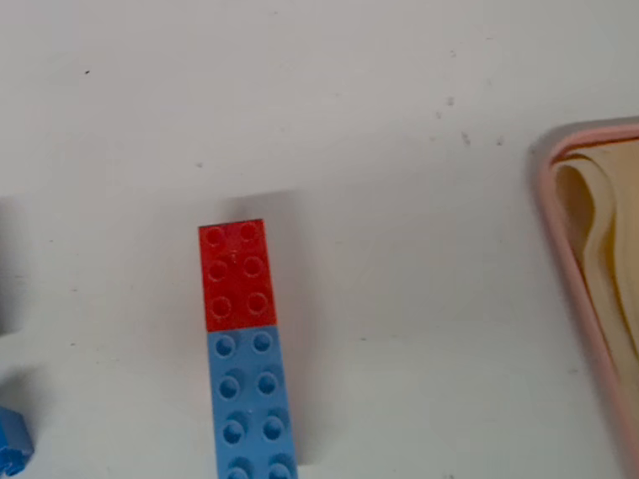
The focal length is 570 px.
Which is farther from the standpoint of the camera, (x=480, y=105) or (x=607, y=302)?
(x=480, y=105)

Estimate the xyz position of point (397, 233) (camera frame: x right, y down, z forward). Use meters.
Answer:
(0.037, -0.005, 0.318)

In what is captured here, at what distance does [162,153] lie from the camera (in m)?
0.325

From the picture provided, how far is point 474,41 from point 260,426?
0.843 ft

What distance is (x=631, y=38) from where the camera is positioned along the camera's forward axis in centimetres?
37.7

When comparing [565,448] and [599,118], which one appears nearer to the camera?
[565,448]

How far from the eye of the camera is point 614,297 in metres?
0.301

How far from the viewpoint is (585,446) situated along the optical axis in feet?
0.942

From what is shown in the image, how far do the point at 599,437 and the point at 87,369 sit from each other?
23.4 cm

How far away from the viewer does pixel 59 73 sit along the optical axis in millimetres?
342

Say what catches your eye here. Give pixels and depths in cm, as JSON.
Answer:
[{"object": "long light blue brick", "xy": [258, 418], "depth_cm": 23.9}]

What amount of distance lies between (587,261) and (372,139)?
116 millimetres

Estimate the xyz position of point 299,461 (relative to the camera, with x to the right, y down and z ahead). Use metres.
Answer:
(-0.012, 0.092, 0.272)

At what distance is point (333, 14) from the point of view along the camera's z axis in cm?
37.3

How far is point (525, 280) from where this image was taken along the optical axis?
31.4 cm

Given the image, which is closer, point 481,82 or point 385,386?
point 385,386

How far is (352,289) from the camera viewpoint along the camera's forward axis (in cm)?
30.4

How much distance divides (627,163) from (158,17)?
279mm
